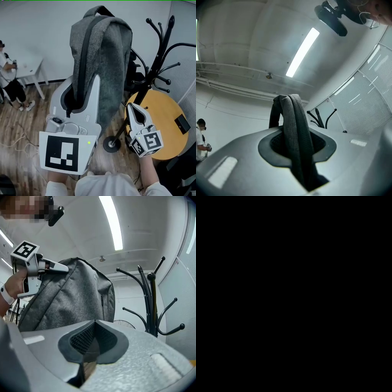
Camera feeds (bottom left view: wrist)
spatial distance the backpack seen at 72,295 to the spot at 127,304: 1.866 metres
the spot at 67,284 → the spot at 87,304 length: 0.096 metres
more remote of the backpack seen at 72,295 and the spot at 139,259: the spot at 139,259
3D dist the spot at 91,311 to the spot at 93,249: 2.297 metres
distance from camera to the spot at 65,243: 1.538 metres
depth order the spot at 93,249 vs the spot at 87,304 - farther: the spot at 93,249
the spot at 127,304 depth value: 1.708 metres
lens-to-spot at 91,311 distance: 0.190 metres
